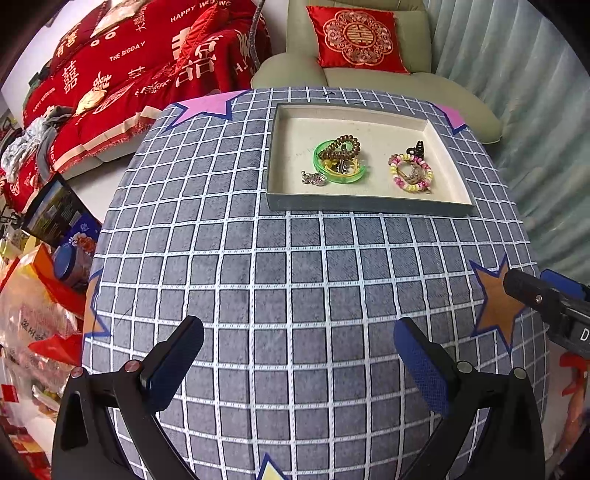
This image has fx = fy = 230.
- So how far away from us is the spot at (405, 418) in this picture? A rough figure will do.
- 17cm
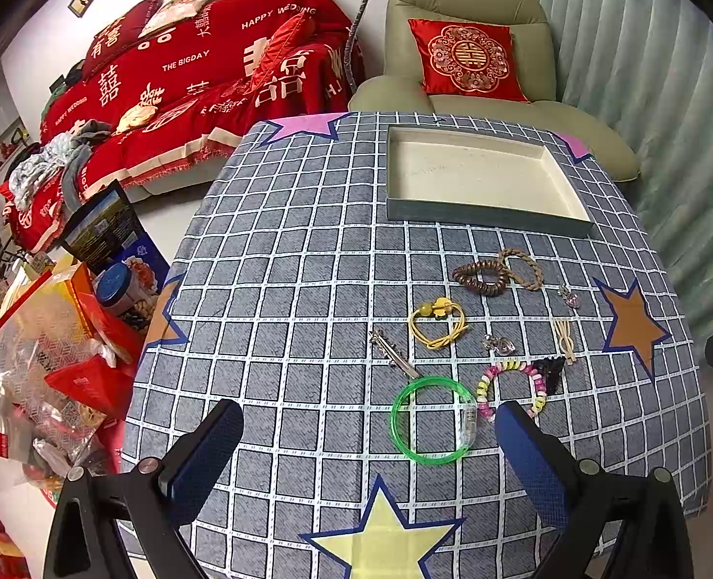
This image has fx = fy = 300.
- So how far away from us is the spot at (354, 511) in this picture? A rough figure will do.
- 19cm
